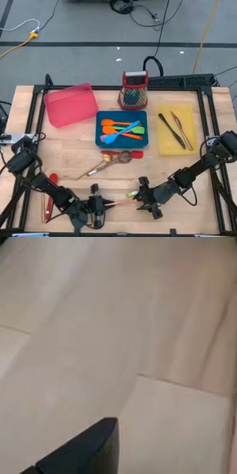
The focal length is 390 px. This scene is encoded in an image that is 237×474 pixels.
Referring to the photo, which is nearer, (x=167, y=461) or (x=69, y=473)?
(x=69, y=473)

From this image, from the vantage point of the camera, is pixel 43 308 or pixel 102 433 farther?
pixel 43 308

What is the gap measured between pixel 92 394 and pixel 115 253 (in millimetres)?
72

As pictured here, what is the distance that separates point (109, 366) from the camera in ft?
0.454

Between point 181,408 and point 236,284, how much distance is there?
0.059m

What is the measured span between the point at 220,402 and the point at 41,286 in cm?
9.2

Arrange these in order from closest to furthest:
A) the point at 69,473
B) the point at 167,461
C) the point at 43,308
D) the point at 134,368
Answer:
1. the point at 69,473
2. the point at 167,461
3. the point at 134,368
4. the point at 43,308

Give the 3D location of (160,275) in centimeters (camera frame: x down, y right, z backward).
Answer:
(-3.3, 1.8, -16.1)

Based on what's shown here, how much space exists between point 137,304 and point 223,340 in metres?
0.038

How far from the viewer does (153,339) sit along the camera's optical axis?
14.2 cm

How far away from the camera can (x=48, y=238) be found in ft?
0.617

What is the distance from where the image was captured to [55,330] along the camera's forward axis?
0.502 feet

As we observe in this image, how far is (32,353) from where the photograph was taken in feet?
0.487

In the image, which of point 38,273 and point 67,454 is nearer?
point 67,454

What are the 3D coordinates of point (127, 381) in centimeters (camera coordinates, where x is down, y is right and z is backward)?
(0.9, 0.3, -13.4)

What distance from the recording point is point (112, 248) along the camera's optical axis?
176 mm

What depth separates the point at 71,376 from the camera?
139 millimetres

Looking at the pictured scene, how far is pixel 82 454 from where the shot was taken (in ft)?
0.265

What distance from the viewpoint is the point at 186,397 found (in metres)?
0.126

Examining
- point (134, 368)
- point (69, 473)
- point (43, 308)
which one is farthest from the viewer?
point (43, 308)

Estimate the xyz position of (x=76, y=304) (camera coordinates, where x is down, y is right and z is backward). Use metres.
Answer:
(-0.020, -0.017, -0.159)

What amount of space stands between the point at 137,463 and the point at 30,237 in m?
0.126

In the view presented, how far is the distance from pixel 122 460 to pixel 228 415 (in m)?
0.036
